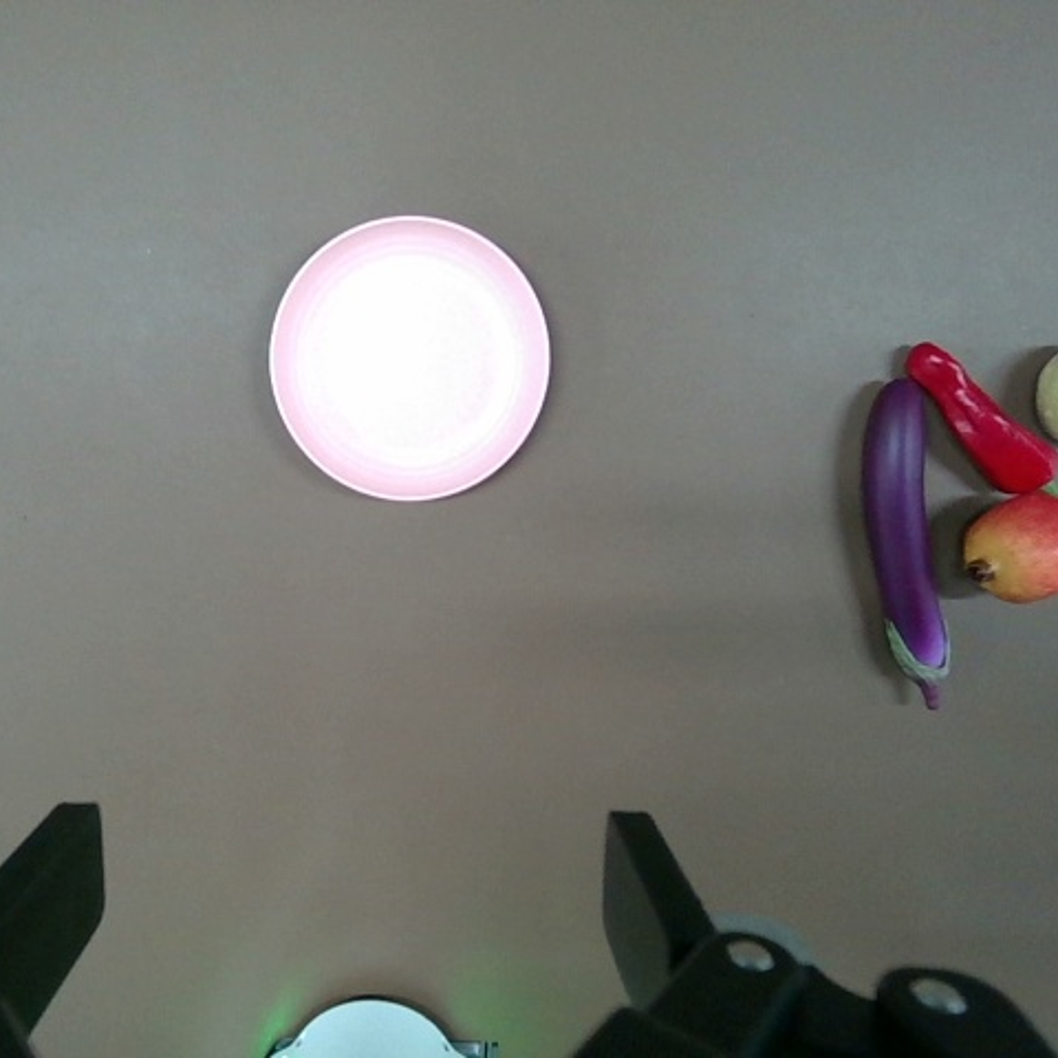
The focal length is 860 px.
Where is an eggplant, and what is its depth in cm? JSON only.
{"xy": [902, 532], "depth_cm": 61.3}
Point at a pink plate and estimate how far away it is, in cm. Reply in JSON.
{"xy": [406, 360], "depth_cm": 62.3}
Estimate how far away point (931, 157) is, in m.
0.600
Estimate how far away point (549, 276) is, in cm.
61.8
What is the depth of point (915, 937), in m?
0.704
